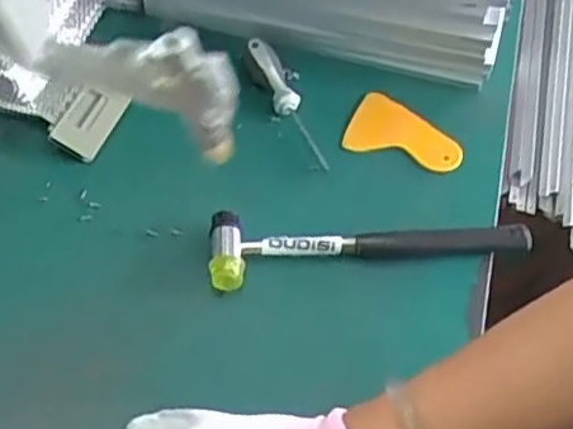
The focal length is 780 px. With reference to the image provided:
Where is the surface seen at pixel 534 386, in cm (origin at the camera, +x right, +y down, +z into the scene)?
(13.6, 9.5, 43.1)

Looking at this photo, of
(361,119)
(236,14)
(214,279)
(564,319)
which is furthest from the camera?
(236,14)

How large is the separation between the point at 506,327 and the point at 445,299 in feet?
0.49

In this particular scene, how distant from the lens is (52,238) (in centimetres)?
62.7

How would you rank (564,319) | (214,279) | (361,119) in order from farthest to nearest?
(361,119) → (214,279) → (564,319)

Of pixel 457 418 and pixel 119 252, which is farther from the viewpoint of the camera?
pixel 119 252

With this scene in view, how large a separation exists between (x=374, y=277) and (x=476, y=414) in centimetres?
17.8

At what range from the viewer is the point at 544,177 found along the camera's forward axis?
0.84 metres

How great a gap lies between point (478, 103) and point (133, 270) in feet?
1.10

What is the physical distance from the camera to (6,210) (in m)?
0.64

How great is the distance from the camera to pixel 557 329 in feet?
1.41

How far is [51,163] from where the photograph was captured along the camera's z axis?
2.142 ft

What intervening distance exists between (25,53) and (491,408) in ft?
1.06

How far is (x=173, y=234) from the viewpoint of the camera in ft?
2.05

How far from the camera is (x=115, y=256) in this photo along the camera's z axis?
2.044 ft

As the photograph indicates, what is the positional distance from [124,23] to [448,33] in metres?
0.30

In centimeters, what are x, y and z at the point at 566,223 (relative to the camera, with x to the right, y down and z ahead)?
(29.8, 0.9, 83.5)

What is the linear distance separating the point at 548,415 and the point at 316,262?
0.22 metres

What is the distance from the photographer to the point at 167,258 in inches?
24.45

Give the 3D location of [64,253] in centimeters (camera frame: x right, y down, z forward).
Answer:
(-18.0, 3.2, 62.3)

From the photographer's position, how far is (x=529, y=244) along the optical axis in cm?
60.5

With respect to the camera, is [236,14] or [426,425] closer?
[426,425]

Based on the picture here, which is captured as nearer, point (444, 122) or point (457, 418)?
point (457, 418)
